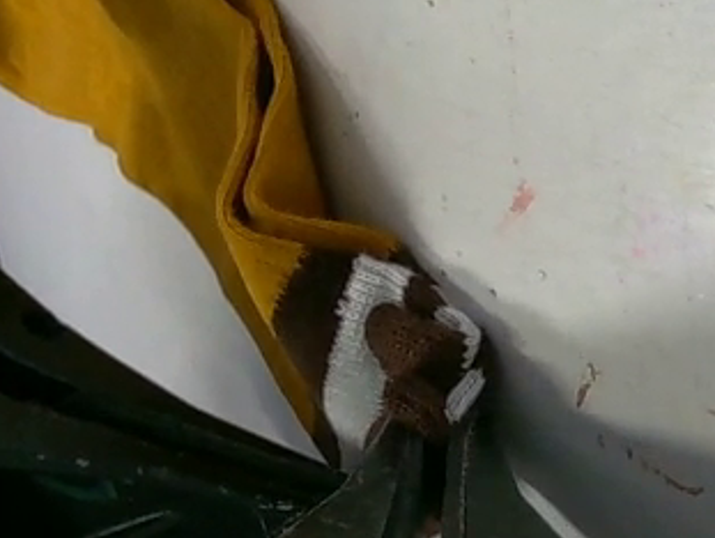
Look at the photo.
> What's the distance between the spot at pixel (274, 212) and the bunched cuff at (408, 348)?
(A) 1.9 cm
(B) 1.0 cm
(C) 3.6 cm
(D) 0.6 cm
(C)
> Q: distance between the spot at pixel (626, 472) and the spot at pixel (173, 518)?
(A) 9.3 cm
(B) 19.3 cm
(A)
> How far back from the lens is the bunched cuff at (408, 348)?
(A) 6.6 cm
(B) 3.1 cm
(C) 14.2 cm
(C)
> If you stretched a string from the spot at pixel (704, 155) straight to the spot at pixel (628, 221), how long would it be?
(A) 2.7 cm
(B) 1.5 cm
(B)
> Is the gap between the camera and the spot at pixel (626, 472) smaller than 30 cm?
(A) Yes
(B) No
(A)
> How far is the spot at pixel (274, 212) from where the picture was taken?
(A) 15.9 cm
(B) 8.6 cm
(A)
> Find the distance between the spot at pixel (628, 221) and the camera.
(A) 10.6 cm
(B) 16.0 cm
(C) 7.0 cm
(A)
